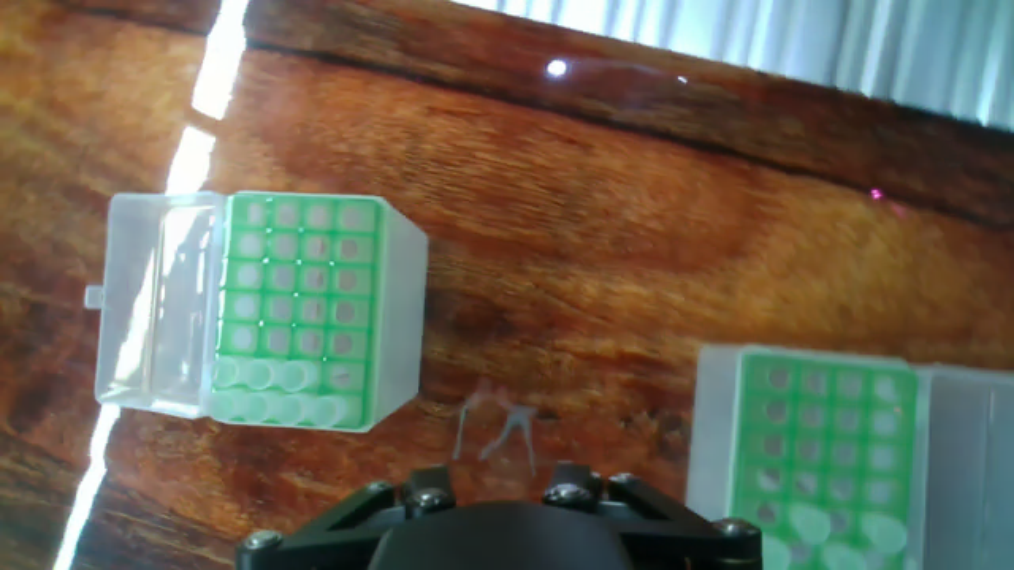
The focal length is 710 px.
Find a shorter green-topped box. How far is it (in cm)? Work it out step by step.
Position in the image: (279, 338)
Edges: (255, 423), (269, 194)
Apparent size = √((269 − 255)² + (423 − 194)²) = 229 px
Actual size ≈ 12.1 cm
Depth = focal length × actual size / apparent size = 710 × 12.1 / 229 = 37.5 cm
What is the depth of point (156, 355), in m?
0.460
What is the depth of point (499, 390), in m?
0.507
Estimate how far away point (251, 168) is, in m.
0.525
